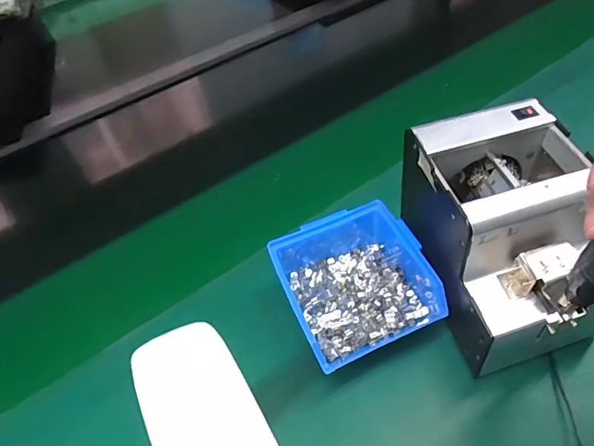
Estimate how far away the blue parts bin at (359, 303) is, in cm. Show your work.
Endpoints: (292, 310), (421, 247)
Actual span ≈ 13.8 cm
Span in the image = √((421 - 292)² + (310 - 247)²) = 144 px
Focal length ≈ 450 px
Depth = focal length · actual span / span in the image = 450 · 13.8 / 144 = 43.1 cm
